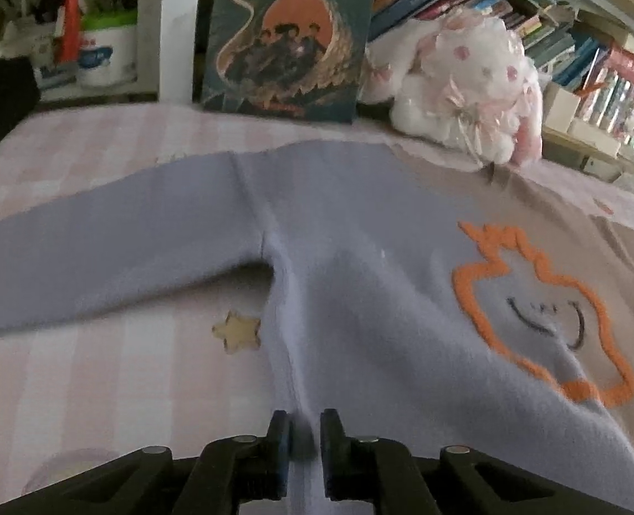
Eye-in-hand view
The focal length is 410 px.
Range to the spot at pixel (x=339, y=309)? A rough figure will do. Use a full sentence.

The range from the camera to the spot at pixel (x=339, y=309) is 21 cm.

Which sits further from the lens, the spot at pixel (x=601, y=367) or the spot at pixel (x=442, y=357)? Use a full sentence.

Looking at the spot at pixel (x=442, y=357) and the spot at pixel (x=601, y=367), the one further back is the spot at pixel (x=601, y=367).

The spot at pixel (x=214, y=329) — depth? A rough figure will do. Use a full sentence.

The spot at pixel (x=214, y=329) is at a depth of 21 cm.

